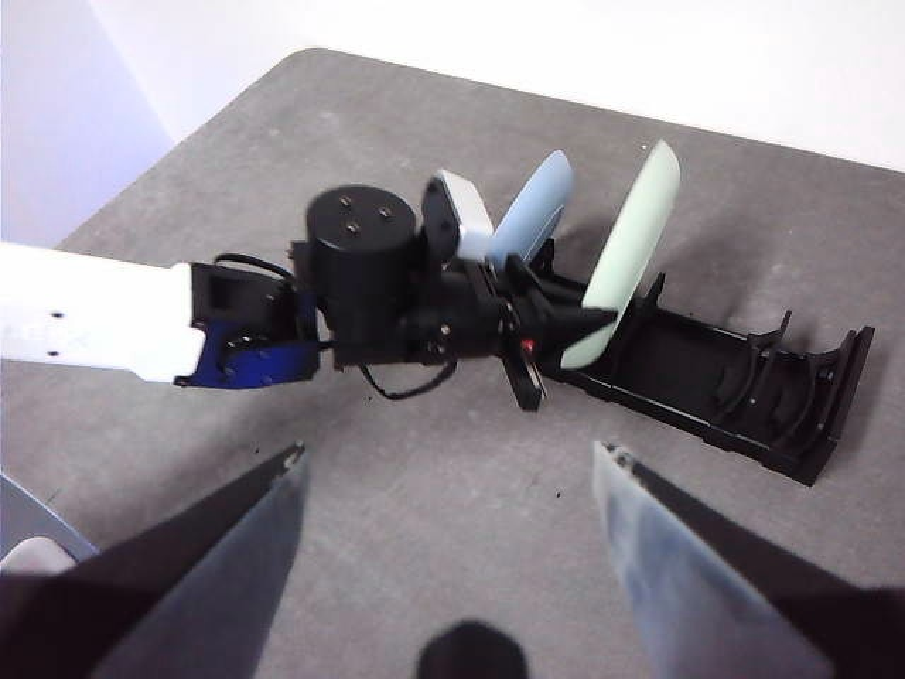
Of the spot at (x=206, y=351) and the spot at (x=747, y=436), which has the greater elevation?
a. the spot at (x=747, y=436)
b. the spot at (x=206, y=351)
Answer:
b
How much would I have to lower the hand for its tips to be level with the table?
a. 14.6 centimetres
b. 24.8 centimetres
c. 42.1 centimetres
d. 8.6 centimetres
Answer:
c
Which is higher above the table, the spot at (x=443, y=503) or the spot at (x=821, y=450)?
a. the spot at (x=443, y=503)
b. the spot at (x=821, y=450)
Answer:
b
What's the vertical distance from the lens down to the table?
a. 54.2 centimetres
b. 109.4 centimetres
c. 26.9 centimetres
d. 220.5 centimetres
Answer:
a
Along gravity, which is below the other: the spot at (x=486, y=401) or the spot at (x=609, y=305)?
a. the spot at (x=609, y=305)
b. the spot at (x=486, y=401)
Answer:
b
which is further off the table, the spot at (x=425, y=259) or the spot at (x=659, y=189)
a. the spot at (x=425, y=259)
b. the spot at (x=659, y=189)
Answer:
a
